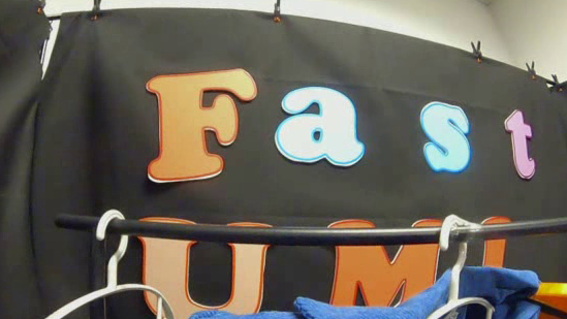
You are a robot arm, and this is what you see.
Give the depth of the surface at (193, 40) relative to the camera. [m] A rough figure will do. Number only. 0.82
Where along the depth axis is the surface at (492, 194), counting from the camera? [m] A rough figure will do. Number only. 0.84
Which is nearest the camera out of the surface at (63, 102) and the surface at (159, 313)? surface at (159, 313)
